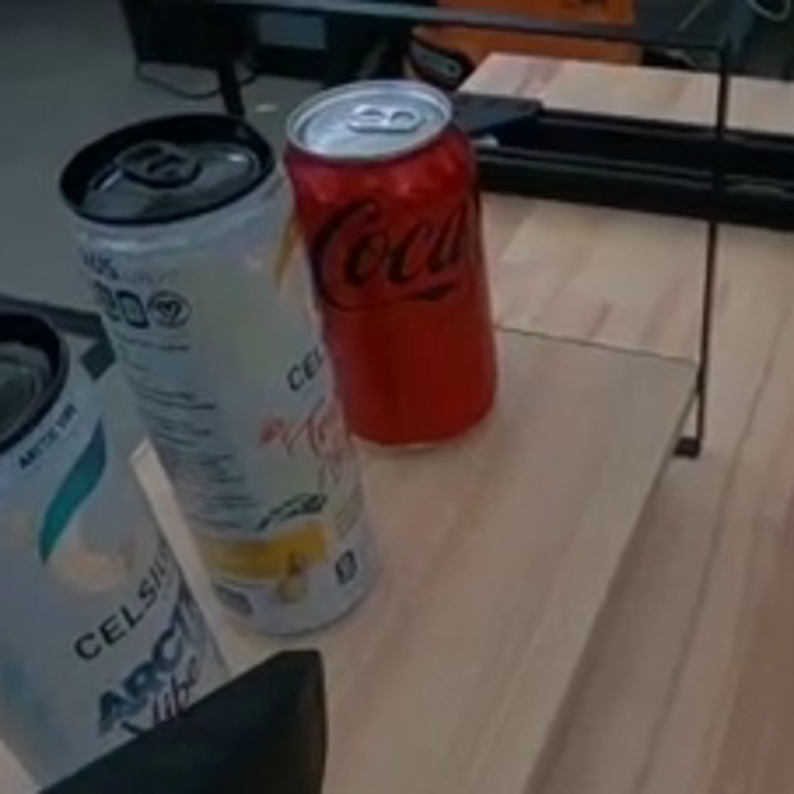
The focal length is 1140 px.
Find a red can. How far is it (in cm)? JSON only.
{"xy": [383, 162], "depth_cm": 35.4}
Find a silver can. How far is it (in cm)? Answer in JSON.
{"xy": [180, 197], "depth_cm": 27.4}
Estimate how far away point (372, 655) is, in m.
0.37
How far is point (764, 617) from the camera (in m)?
0.43
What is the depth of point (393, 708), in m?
0.35
